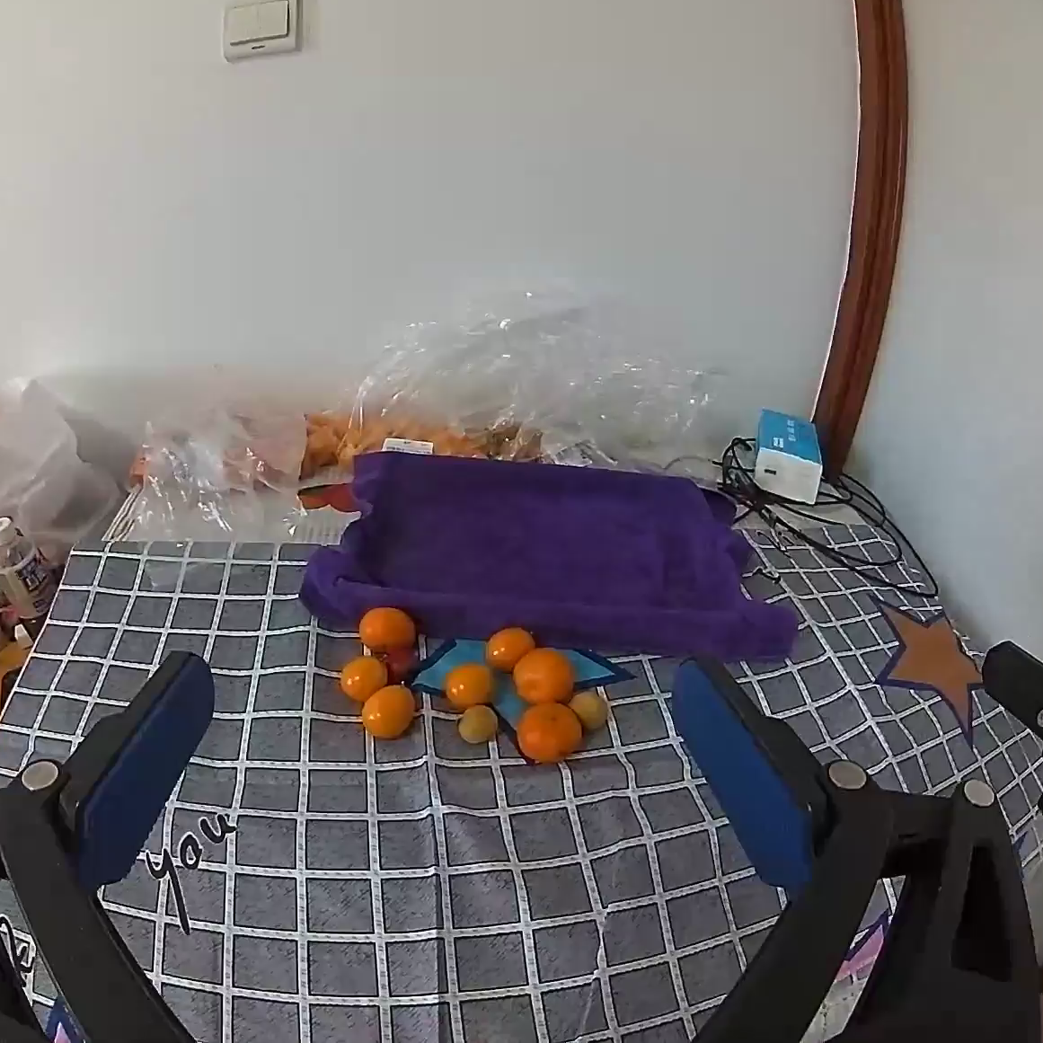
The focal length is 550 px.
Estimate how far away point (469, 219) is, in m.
0.567
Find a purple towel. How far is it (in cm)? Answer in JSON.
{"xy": [589, 558], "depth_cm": 49.1}
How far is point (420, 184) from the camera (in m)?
0.541
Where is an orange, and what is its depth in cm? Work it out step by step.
Position in the image: (540, 676)
Opposite edges: (513, 677), (572, 673)
Apparent span = √((572 − 513)² + (677 − 673)²) = 59 px
Real span ≈ 4.0 cm
Depth = focal length × real span / apparent span = 550 × 4.0 / 59 = 37.3 cm
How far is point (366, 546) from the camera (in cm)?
46.2
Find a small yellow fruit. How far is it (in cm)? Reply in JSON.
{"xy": [480, 724], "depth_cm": 33.2}
